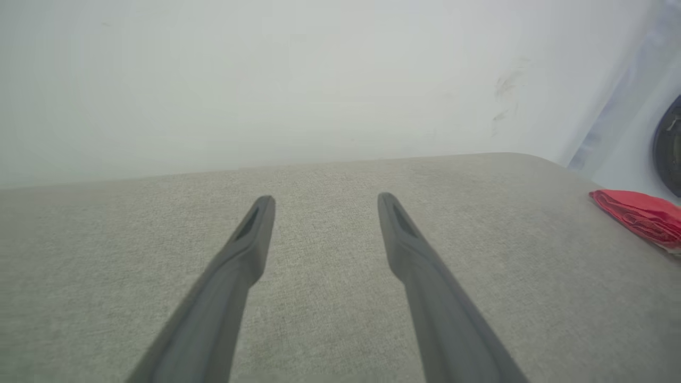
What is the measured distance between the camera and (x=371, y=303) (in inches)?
7.77

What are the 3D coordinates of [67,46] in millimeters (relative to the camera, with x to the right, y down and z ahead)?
(-401, -202, 362)

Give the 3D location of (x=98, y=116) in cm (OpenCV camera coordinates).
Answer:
(-40.2, -11.0, 42.2)

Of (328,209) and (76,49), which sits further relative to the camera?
(76,49)

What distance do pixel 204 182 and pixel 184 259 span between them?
0.141 meters

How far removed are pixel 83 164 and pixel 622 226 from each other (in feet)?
2.811

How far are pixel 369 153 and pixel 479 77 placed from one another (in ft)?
1.074

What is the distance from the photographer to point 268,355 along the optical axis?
160mm

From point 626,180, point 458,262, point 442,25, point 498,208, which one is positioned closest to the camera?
point 458,262

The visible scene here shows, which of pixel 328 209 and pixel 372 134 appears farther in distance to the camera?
pixel 372 134

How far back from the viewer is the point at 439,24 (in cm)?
53.0

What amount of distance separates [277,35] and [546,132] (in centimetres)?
85.4

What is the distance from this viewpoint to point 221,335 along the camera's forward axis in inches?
2.34

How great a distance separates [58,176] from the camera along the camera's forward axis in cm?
44.7

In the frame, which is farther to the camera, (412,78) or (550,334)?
(412,78)

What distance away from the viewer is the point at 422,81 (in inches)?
23.06

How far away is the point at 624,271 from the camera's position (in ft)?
0.851

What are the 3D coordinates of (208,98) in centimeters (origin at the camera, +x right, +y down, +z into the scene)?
(-23.2, -15.1, 46.3)

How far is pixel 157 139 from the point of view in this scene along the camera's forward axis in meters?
0.470

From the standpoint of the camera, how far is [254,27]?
429 mm

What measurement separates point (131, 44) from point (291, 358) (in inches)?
19.26

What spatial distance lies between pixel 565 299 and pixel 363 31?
49.6 cm

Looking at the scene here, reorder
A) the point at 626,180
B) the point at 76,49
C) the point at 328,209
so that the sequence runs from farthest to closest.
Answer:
the point at 626,180
the point at 76,49
the point at 328,209
